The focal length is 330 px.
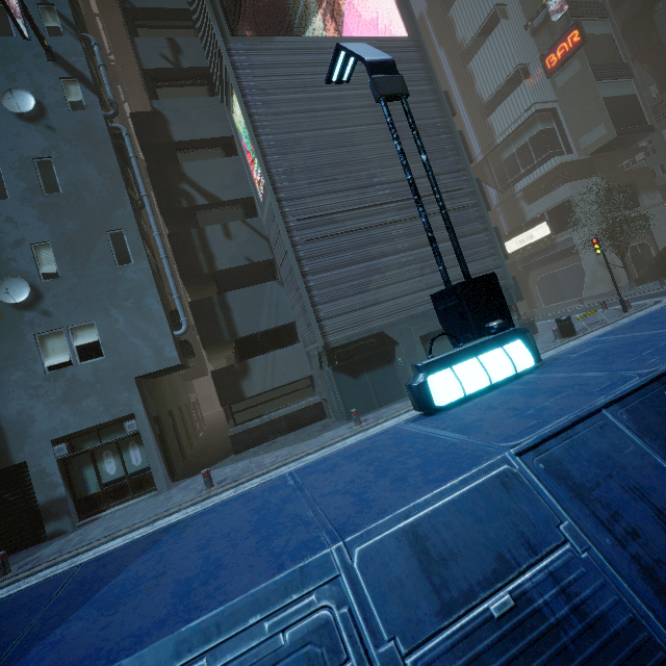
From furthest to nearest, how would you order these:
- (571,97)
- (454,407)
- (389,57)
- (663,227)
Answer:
1. (663,227)
2. (571,97)
3. (389,57)
4. (454,407)

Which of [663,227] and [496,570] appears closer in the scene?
[496,570]

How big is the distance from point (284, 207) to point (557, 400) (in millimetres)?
11784

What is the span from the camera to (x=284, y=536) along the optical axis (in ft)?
5.12

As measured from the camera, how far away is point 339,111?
13.6 m

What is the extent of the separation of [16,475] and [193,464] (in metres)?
5.66

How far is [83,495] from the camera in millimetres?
10789

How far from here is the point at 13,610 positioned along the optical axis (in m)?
1.74

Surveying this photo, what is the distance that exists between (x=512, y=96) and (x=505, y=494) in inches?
1606

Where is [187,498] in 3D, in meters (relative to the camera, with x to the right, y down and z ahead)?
(-4.18, 4.78, 9.59)

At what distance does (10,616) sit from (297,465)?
813 cm

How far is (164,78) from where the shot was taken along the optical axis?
15.2 m

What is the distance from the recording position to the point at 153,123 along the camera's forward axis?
14328 millimetres

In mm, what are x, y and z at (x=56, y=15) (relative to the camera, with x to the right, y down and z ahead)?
(-10358, -11919, 12484)

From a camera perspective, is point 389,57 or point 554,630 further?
point 389,57

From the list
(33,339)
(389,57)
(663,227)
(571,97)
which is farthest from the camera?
(663,227)

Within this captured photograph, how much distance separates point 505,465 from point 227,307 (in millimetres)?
13659

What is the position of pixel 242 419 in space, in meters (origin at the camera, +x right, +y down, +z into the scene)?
(-3.80, 3.67, 14.07)

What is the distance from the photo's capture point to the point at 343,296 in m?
12.4

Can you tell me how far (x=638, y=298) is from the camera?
19.5 metres

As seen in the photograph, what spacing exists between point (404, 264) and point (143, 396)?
35.8 ft

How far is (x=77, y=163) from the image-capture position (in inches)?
467
